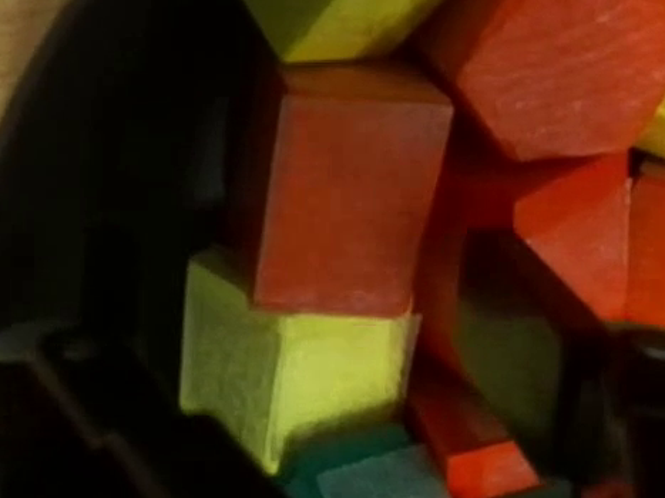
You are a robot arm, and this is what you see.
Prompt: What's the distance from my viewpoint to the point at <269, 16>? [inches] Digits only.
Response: 6.4

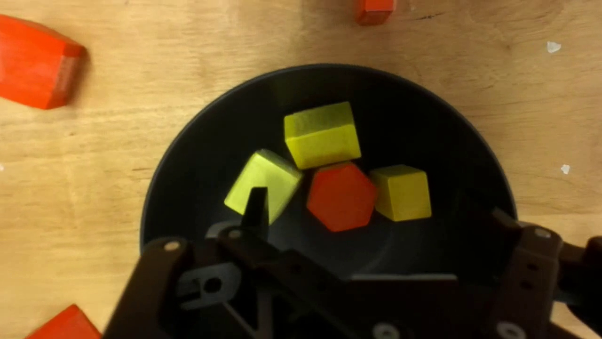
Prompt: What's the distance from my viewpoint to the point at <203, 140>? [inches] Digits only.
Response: 6.5

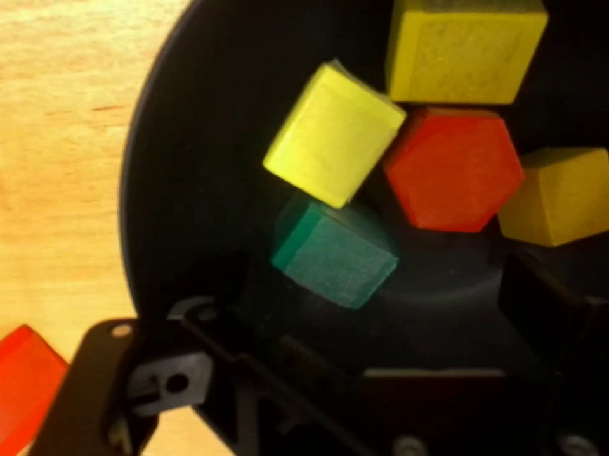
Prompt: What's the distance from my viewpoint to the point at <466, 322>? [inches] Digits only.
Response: 7.0

